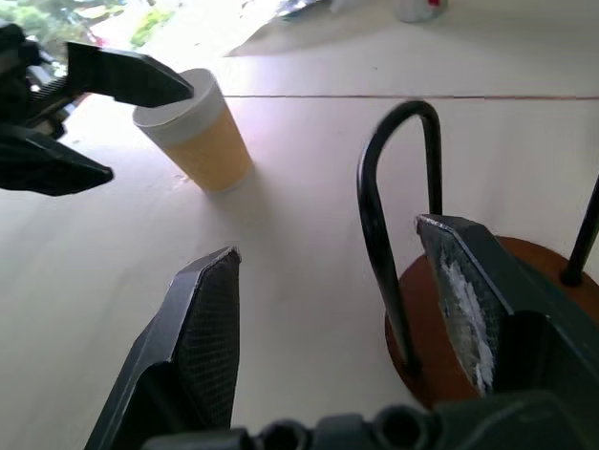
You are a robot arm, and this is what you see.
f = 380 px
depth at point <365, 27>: 42.1cm.
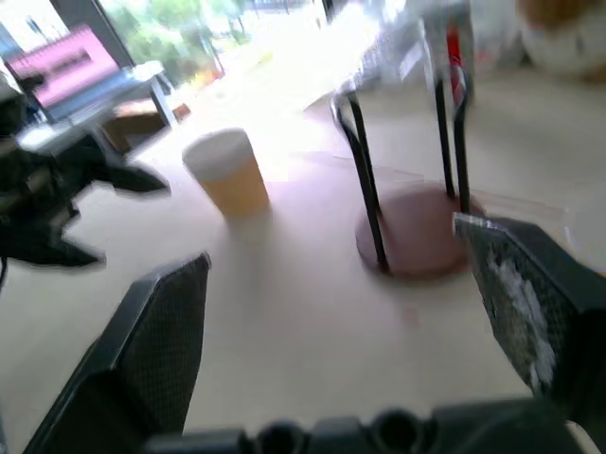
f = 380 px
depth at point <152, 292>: 7.4cm.
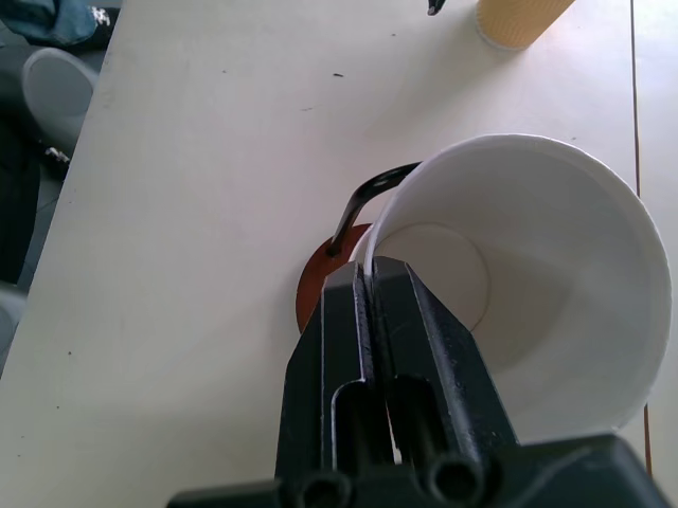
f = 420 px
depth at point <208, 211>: 25.5cm.
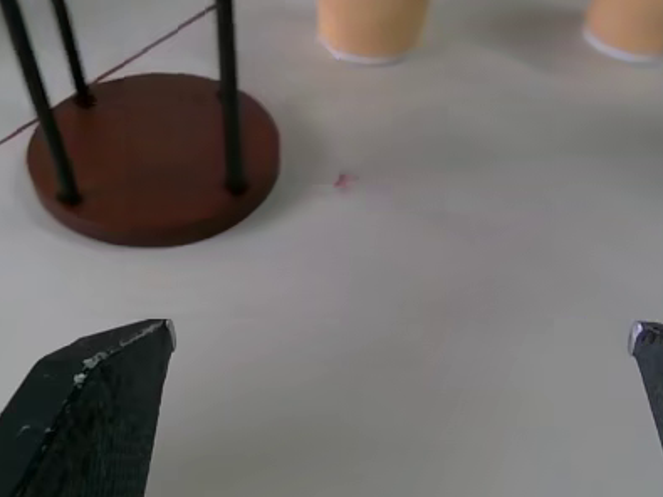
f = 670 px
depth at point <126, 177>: 26.9cm.
